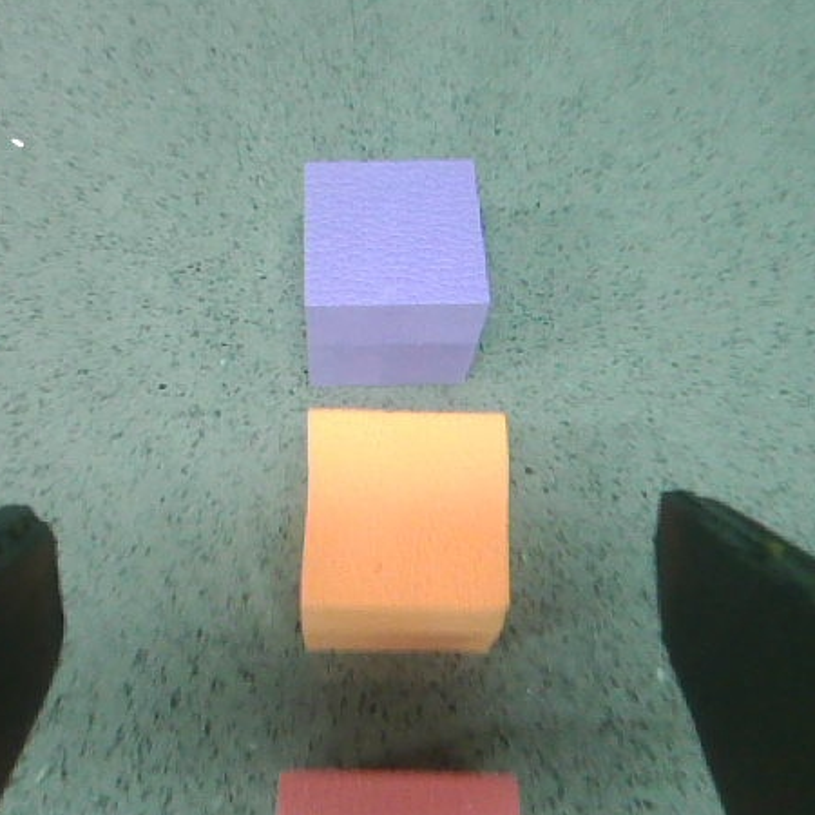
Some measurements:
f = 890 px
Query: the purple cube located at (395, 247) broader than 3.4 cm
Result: Yes.
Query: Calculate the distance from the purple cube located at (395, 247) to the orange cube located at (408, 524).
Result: 9.5 cm.
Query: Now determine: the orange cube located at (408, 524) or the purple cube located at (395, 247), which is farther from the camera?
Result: The purple cube.
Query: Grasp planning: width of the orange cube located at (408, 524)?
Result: 5.6 cm.
